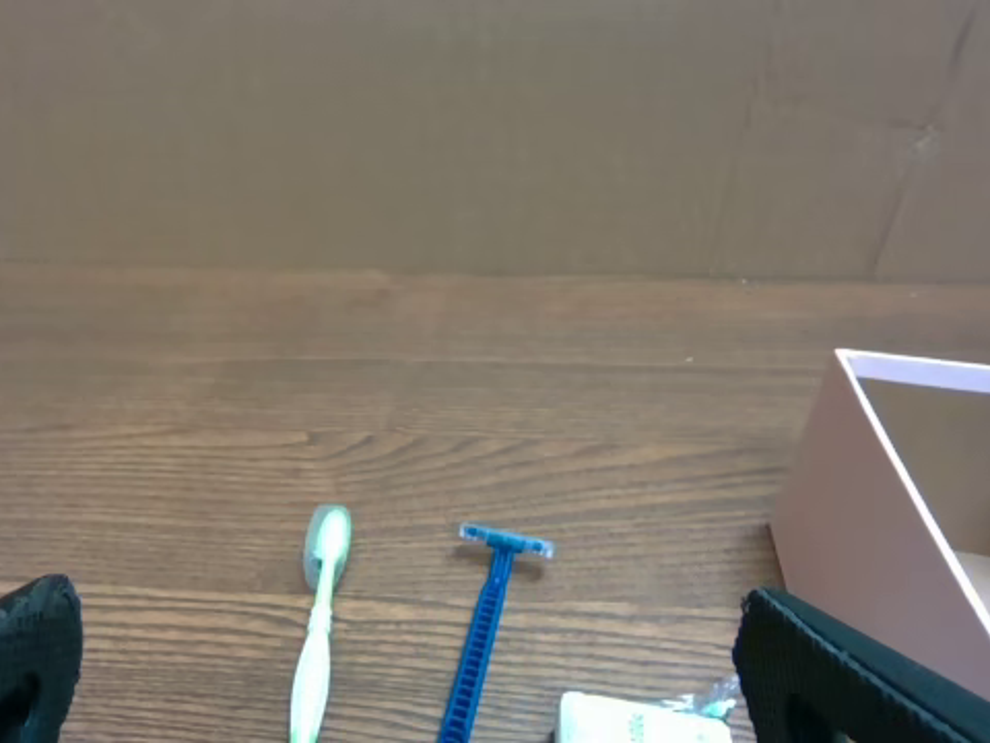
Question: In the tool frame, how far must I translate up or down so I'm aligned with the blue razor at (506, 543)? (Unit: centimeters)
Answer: 13.4 cm down

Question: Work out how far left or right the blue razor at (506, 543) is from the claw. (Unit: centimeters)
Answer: 4.2 cm right

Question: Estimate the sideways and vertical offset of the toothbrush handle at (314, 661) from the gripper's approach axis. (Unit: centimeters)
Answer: 3.8 cm left and 14.1 cm down

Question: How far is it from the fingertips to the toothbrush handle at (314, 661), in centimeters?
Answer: 18.4 cm

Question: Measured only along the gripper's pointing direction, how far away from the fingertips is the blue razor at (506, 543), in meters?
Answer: 0.173 m

